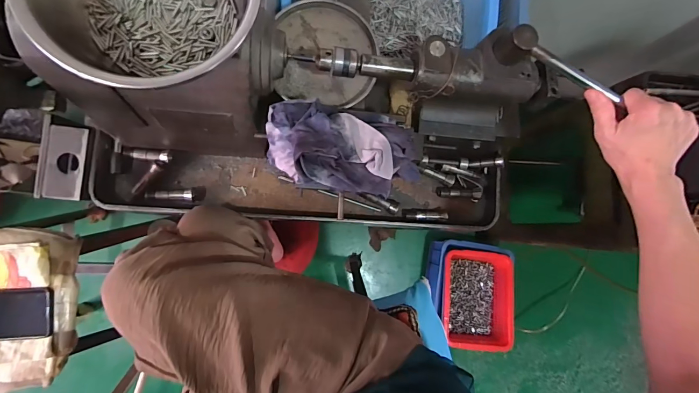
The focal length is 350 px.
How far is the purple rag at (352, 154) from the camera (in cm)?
39.6
